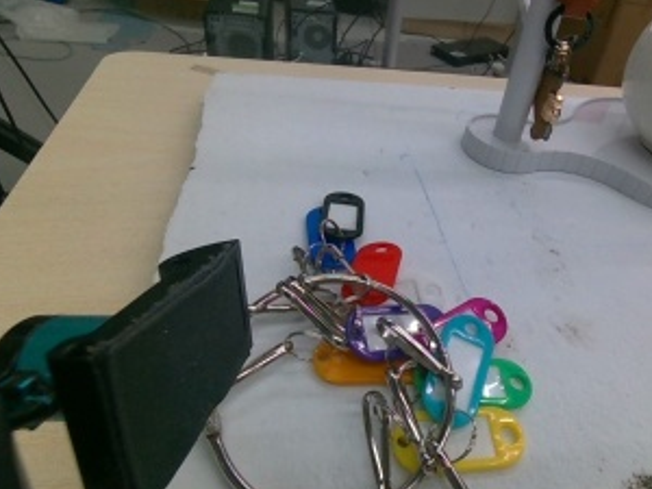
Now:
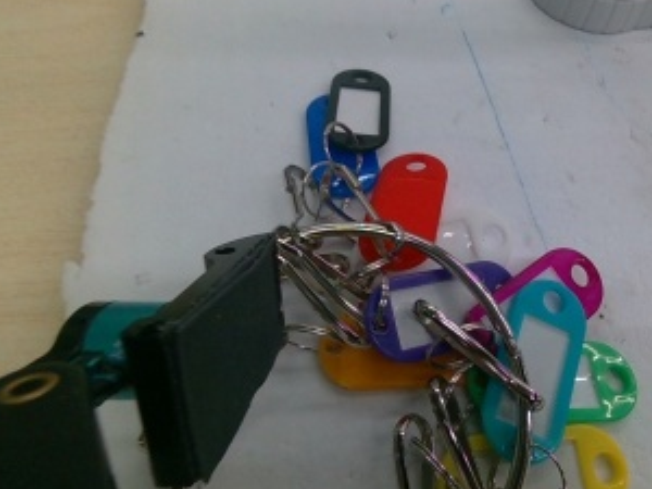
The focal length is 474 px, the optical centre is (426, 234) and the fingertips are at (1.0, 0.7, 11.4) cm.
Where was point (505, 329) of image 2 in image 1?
[437, 339]
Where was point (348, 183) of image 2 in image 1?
[336, 256]
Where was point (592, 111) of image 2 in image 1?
[505, 221]
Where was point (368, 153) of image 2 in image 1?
[348, 241]
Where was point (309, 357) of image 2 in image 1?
[305, 364]
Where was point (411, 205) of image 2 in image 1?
[377, 271]
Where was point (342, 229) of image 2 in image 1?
[331, 278]
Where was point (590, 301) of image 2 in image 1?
[498, 331]
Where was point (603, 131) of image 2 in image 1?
[512, 233]
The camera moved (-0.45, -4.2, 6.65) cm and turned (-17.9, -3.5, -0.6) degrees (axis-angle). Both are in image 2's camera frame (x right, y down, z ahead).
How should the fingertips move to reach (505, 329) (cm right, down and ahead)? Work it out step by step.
In image 1: (437, 339)
Lens distortion: small
Corrected for the turn = (437, 339) rotated by (17.9, 3.5, 0.6) degrees = (465, 189)
Parallax in y = 189 - 329 = -140 px
Pixels from centre = 189 - 234 = -45 px
Depth = (focal length · move down - pixels from centre · move ahead) / parallax = (474 · (-4.2) - (-45) · 6.65) / (-140) = (-1990.8 - (-299.25)) / (-140) = -1691.55 / (-140) = 12.1 cm
Right of the camera = (x - centre x) · depth / focal length = (505 - 426) · 12.1 / 474 = 2.0 cm
Down from the camera = (y - centre y) · depth / focal length = (329 - 234) · 12.1 / 474 = 2.4 cm
From the fingertips = (right, down, depth) - fingertips = (2.0, 2.4, 12.1) - (1.0, 0.7, 11.4) = (1.0, 1.7, 0.7) cm
Between the fingers? no
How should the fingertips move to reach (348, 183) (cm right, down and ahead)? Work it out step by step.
In image 1: (336, 256)
Lens distortion: small
Corrected for the turn = (336, 256) rotated by (17.9, 3.5, 0.6) degrees = (364, 104)
Parallax in y = 104 - 183 = -79 px
Pixels from centre = 104 - 234 = -130 px
Depth = (focal length · move down - pixels from centre · move ahead) / parallax = (474 · (-4.2) - (-130) · 6.65) / (-79) = (-1990.8 - (-864.5)) / (-79) = -1126.3 / (-79) = 14.3 cm
Right of the camera = (x - centre x) · depth / focal length = (348 - 426) · 14.3 / 474 = -2.4 cm
Down from the camera = (y - centre y) · depth / focal length = (183 - 234) · 14.3 / 474 = -1.5 cm
From the fingertips = (right, down, depth) - fingertips = (-2.4, -1.5, 14.3) - (1.0, 0.7, 11.4) = (-3.4, -2.2, 2.9) cm
Between the fingers? no
